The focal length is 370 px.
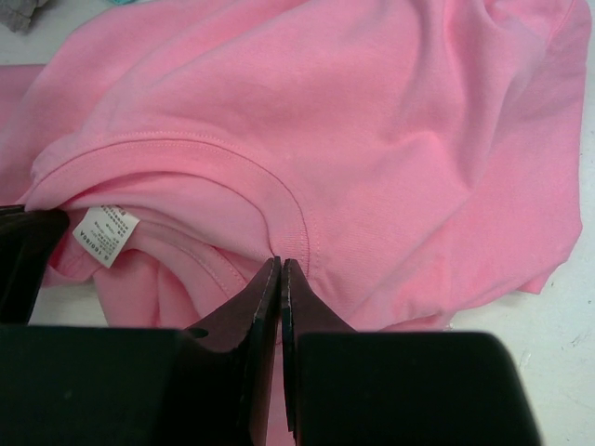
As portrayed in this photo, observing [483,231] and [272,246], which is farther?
[483,231]

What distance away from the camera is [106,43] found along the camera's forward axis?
0.206 meters

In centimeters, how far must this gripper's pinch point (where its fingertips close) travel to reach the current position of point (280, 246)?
1.4

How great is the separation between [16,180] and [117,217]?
0.284 ft

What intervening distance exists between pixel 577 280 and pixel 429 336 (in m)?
0.257

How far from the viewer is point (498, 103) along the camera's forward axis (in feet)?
0.544

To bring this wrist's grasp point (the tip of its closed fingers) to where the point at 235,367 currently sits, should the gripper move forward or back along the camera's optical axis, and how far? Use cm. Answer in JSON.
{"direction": "back", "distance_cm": 10.5}

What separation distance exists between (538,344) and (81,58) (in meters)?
0.327

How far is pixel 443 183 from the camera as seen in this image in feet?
0.574

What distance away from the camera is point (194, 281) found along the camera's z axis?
0.187 meters

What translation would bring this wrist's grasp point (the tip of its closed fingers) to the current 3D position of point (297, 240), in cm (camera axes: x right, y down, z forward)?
(0.6, -1.1, 1.2)

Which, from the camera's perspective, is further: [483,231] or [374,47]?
[483,231]

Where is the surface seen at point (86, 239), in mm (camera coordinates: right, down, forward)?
(-120, 6, 206)

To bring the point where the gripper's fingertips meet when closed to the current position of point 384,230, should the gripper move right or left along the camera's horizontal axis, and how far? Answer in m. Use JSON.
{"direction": "right", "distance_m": 0.046}

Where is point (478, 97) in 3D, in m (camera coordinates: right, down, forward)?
(0.084, -0.061, 0.167)

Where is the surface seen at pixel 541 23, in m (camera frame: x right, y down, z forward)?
(0.122, -0.103, 0.181)

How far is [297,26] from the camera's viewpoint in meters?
0.174

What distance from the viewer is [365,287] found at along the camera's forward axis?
16.9cm

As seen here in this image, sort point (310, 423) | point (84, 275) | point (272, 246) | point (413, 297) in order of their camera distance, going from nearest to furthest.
point (310, 423) → point (272, 246) → point (413, 297) → point (84, 275)

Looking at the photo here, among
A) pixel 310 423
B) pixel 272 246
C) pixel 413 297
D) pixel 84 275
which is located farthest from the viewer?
pixel 84 275

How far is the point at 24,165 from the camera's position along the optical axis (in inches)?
8.74

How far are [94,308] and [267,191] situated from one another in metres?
0.166

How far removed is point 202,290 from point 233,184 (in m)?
0.057

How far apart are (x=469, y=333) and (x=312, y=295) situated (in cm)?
7.2

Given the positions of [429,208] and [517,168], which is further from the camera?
[517,168]

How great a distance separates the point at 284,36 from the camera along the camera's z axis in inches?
6.81

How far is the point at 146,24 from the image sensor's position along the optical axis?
206 millimetres
